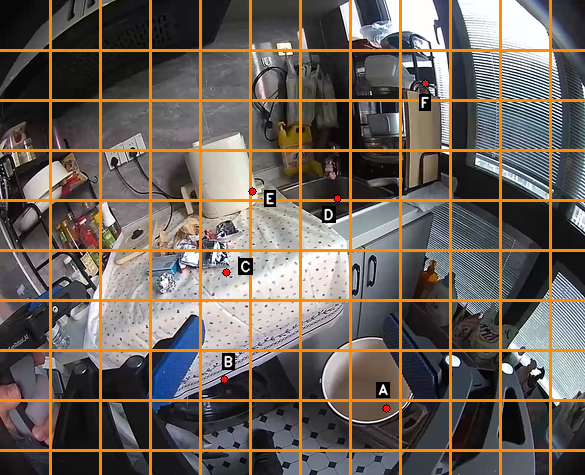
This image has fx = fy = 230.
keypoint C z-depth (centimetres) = 49.5
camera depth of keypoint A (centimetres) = 52.4
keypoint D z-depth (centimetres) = 89.4
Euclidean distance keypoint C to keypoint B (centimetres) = 35.0
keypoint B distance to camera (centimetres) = 57.2
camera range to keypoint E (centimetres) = 73.5
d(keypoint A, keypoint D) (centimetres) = 80.3
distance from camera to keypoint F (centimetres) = 46.4
